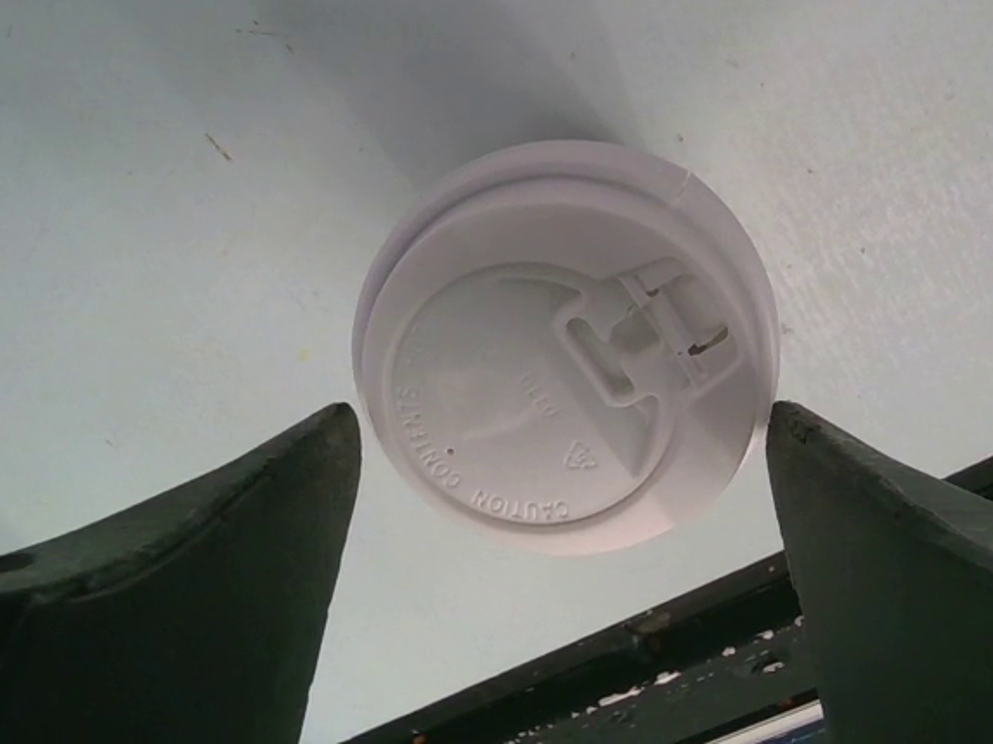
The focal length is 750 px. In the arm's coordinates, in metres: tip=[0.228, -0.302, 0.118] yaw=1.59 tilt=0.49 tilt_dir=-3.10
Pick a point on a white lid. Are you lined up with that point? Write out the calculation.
White lid: pixel (564, 332)
Spot straight below the gripper: (563, 415)
Gap right in the picture ≈ 0.000 m
Gap up in the picture ≈ 0.017 m
Picture right, in the arm's axes = (cos(yaw), sin(yaw)) = (cos(1.59), sin(1.59)) = (-0.019, 1.000)
Picture up, in the arm's axes = (-sin(yaw), cos(yaw)) = (-1.000, -0.019)
Move = gap right * picture right + gap up * picture up = 0.000 * (-0.019, 1.000) + 0.017 * (-1.000, -0.019) = (-0.017, 0.000) m
Target = tip + move = (0.228, -0.302) + (-0.017, 0.000) = (0.211, -0.302) m
Length of the move = sqrt((-0.017)^2 + 0.000^2) = 0.017 m
Lined up (within 0.02 m)? 0.017 < 0.02, so yes
